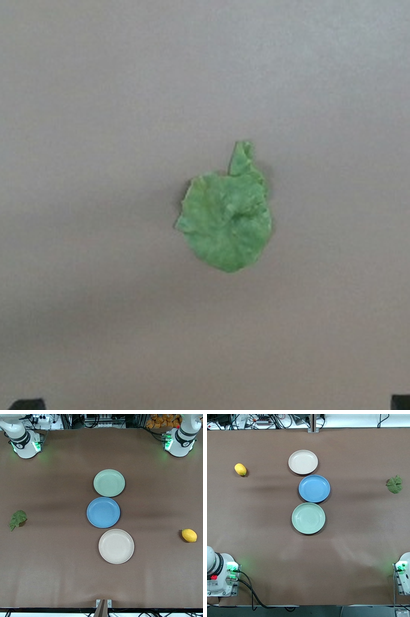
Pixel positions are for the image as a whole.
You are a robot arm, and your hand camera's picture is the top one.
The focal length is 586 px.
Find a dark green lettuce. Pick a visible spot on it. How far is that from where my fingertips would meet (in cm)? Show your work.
Where the fingertips would meet: pixel (221, 404), depth ≈ 16.4 cm
Dark green lettuce: pixel (228, 220), depth ≈ 61.2 cm
Ahead = object depth − fingertip depth = 61.2 − 16.4 = 44.8 cm
Right of the fingertips ≈ -2.2 cm
Down from the fingertips ≈ -3.0 cm
Distance = √(ahead² + right² + down²) = √(44.8² + (-2.2)² + (-3.0)²) = 45.0 cm
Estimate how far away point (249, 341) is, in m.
0.64
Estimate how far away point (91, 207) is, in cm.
61.6
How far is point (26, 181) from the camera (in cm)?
61.1
